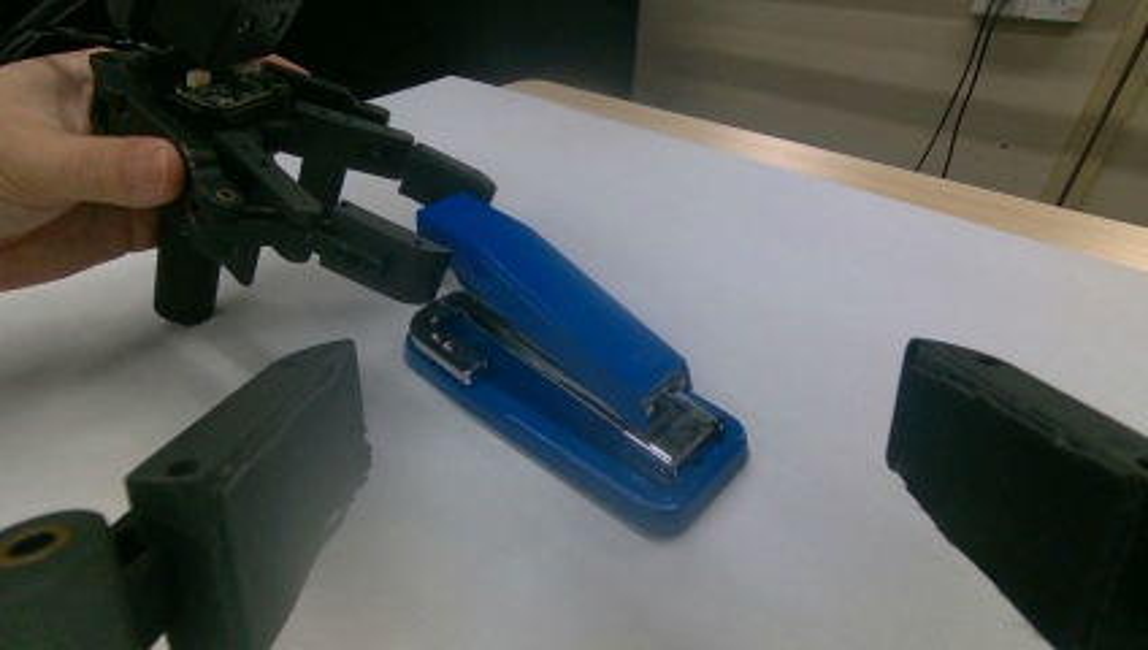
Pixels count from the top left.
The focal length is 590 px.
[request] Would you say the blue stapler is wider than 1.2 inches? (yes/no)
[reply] Yes.
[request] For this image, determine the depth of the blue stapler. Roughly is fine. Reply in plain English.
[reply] Around 8 inches.
